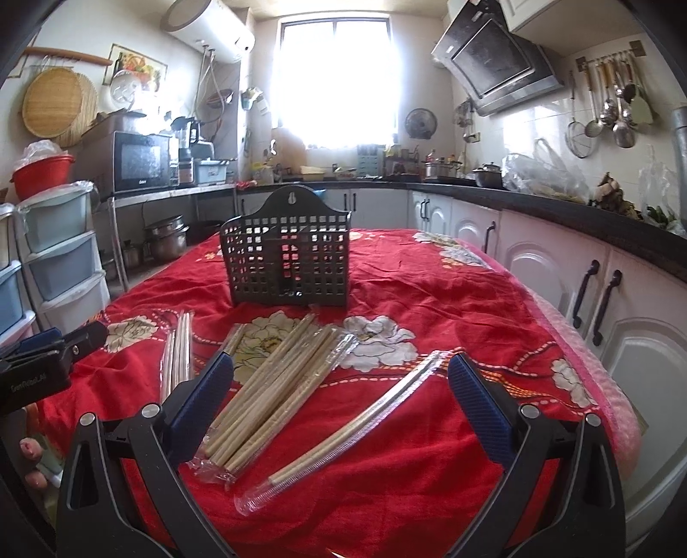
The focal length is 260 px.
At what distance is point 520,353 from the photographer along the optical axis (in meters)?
0.229

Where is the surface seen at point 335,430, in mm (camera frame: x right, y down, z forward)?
(-4, 106, 168)

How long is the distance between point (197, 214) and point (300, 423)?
211.0cm

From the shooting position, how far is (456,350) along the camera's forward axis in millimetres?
243

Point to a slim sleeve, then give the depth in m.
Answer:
(343,433), 0.161 m

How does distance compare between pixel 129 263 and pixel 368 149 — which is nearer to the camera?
pixel 129 263

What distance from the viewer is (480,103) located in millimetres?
1282

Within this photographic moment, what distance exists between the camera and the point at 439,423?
164mm

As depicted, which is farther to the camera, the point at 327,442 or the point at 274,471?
the point at 327,442

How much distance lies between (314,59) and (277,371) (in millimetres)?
2856

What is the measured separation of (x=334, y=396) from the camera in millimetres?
205

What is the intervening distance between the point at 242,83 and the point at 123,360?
8.112 ft

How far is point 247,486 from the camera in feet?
0.387

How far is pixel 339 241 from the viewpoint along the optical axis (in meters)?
0.325

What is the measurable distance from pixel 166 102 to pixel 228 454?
2.040 metres

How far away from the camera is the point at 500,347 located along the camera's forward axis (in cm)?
24.8

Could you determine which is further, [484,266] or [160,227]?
[160,227]

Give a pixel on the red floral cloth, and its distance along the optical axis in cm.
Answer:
[429,468], 12.9 cm

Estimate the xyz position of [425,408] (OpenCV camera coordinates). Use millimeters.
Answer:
(65, 97, 179)
